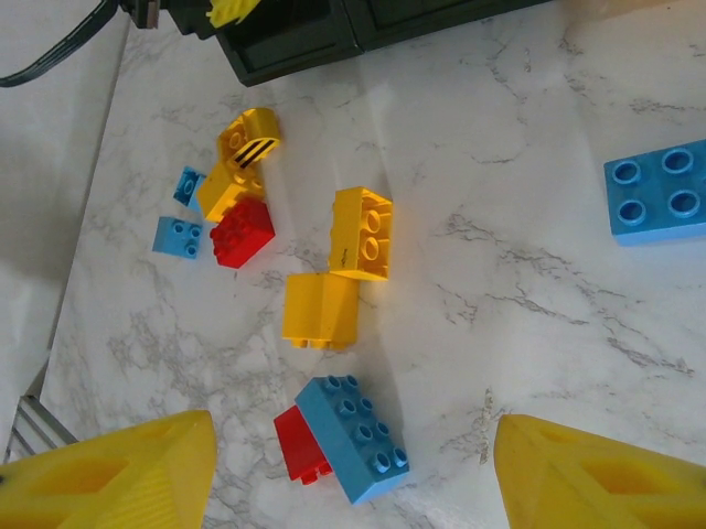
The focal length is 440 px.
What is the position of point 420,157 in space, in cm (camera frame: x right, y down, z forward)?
(4.0, -6.6, 25.6)

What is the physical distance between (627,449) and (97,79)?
30.92 inches

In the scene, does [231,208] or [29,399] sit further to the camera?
[29,399]

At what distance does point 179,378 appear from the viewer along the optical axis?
1.222 feet

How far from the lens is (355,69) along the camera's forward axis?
304 mm

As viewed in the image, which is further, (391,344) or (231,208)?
(231,208)

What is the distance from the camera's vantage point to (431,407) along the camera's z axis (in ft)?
0.735

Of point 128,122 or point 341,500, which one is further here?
point 128,122

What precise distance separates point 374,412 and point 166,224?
0.245 meters

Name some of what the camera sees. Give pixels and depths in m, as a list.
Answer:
- yellow block (363, 231): 0.246 m
- blue two-by-four (354, 435): 0.217 m

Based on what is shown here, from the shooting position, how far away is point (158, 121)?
1.604 feet

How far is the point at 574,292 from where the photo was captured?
0.629ft

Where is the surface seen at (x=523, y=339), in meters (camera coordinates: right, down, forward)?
(0.080, 0.034, 0.202)

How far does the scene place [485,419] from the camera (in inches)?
8.10

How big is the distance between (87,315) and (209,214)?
0.970ft

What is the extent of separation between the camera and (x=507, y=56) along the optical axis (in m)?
0.232

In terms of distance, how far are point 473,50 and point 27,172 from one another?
2.033 ft

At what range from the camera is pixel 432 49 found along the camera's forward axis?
0.868 feet
